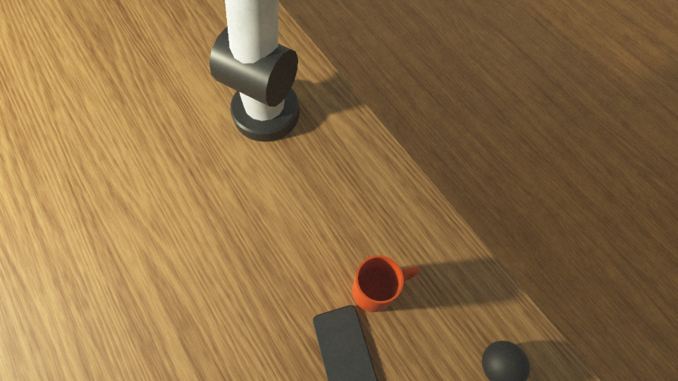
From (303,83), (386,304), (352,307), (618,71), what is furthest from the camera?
(618,71)

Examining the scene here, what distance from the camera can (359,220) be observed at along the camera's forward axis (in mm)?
725

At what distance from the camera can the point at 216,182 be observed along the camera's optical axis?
749 mm

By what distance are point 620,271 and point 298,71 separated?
1232mm

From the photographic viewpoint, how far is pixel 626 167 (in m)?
1.494

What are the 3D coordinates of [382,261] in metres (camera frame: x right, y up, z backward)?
(0.066, -0.109, -0.621)

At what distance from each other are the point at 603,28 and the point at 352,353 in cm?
187.1

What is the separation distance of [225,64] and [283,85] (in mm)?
98

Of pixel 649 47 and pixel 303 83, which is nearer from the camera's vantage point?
pixel 303 83

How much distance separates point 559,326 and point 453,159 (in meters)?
0.640

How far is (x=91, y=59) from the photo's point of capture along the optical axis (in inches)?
33.74

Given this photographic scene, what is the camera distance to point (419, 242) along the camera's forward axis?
2.335 feet

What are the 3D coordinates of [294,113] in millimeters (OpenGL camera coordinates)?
(-84, 146, -773)

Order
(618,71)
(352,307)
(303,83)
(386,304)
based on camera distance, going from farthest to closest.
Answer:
1. (618,71)
2. (303,83)
3. (352,307)
4. (386,304)

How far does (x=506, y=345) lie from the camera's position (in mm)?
593

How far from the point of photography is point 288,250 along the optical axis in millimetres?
700

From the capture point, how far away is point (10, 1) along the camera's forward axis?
3.009 feet

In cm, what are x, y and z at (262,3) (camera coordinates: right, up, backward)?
(-10.5, 25.7, -55.7)

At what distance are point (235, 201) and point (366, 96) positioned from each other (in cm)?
99.0

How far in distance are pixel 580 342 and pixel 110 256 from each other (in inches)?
51.25

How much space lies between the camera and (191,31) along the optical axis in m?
0.895

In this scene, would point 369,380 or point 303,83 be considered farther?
point 303,83

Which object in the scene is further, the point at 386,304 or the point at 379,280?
the point at 379,280
